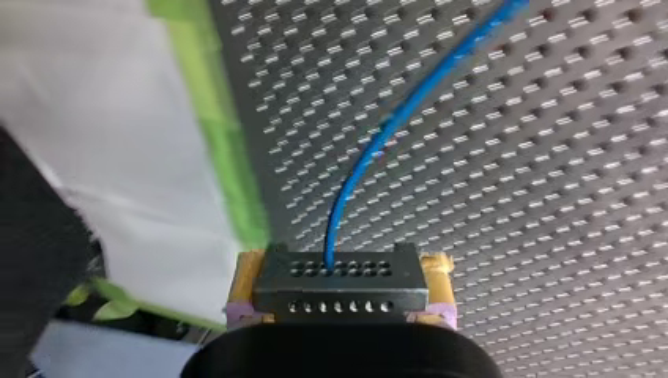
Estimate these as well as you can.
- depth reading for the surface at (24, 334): 56.8 cm
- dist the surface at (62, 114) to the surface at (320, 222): 28.5 cm
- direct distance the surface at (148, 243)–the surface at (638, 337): 52.2 cm
